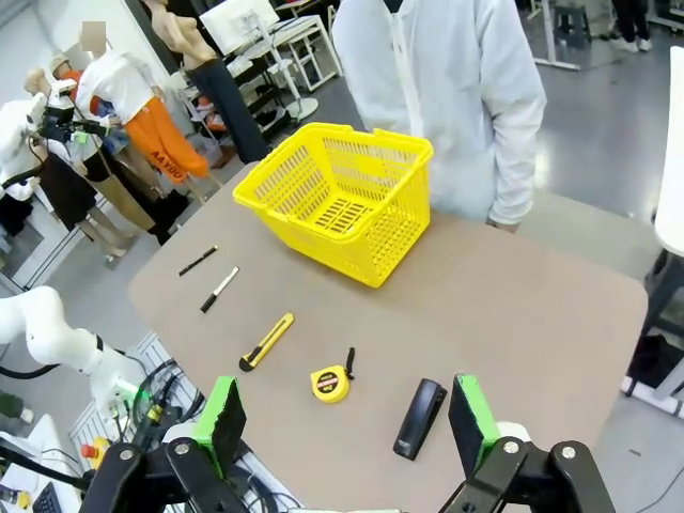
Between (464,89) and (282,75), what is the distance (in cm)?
326.1

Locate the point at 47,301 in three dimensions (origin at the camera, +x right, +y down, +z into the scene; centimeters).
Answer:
(-70.2, 8.3, 73.6)

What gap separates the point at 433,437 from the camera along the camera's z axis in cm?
52.3

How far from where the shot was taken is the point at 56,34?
2.651 m

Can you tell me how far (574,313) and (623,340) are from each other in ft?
0.321

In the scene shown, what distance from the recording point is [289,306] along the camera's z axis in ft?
2.577

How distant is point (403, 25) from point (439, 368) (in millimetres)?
562

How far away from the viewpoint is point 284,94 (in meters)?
3.472

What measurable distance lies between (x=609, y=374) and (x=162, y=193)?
3.134 meters

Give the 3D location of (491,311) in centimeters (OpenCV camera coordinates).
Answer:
(24.9, 7.4, 61.6)

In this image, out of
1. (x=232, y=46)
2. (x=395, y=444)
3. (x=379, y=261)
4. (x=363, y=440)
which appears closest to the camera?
(x=395, y=444)

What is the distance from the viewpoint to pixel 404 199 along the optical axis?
64.2cm

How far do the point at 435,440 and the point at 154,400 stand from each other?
2.484ft

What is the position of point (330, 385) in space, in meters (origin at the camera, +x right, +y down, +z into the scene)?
(-0.019, 0.193, 0.616)

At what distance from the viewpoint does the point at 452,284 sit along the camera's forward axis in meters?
0.678

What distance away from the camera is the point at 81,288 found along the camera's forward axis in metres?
3.144

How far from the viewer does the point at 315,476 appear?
1.784 ft

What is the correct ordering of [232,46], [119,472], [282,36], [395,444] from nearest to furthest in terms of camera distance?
[119,472] < [395,444] < [232,46] < [282,36]

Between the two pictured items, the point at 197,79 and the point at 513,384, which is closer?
the point at 513,384

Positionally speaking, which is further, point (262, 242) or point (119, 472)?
point (262, 242)

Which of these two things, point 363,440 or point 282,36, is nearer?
point 363,440

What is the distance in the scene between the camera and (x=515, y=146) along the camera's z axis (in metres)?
0.701

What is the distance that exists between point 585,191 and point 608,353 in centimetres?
170.6
